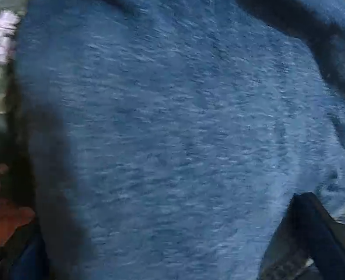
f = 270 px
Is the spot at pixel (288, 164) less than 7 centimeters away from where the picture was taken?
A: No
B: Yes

A

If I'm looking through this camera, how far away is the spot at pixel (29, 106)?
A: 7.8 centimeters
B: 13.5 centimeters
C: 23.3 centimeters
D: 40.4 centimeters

A

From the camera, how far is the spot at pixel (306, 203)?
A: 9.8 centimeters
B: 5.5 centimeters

A

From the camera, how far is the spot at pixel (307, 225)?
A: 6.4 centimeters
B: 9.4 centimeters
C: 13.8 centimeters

B

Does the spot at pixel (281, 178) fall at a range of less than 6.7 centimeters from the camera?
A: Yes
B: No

B

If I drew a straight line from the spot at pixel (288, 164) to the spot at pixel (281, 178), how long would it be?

0.7 centimeters

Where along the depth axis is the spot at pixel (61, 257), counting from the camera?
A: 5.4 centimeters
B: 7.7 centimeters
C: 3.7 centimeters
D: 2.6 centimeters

B

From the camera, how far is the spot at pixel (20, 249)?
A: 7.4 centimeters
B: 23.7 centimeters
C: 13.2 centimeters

A

